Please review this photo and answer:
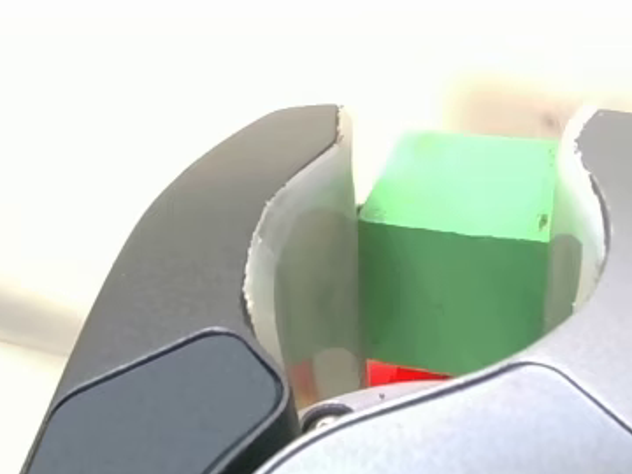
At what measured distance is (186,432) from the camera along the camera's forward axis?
0.07 m

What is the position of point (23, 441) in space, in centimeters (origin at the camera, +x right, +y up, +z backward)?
(-15.7, -10.9, -38.7)

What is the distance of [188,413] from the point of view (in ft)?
0.23

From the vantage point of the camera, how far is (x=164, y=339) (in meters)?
0.08

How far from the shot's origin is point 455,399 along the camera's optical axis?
6.1 centimetres

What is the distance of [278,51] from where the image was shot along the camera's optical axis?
205mm

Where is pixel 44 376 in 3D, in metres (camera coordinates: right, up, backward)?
(-0.130, -0.067, -0.344)

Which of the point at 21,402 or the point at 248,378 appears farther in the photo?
the point at 21,402

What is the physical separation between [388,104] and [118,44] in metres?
0.09

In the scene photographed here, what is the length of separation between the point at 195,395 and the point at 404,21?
14.5 centimetres

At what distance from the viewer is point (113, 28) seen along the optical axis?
0.22 metres

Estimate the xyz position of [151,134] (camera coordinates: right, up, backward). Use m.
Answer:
(-0.056, 0.036, -0.237)

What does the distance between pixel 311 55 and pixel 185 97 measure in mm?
48

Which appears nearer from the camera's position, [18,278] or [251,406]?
[251,406]

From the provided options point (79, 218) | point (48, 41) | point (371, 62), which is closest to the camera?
point (371, 62)

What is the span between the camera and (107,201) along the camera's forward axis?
0.26 m

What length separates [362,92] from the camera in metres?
0.20

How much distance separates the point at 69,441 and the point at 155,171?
18.6cm

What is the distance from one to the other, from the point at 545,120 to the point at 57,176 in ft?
0.58

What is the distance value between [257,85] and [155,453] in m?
0.16

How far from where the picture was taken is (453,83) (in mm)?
195

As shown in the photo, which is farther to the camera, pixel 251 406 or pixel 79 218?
pixel 79 218

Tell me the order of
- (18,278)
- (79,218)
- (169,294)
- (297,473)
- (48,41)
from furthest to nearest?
1. (18,278)
2. (79,218)
3. (48,41)
4. (169,294)
5. (297,473)
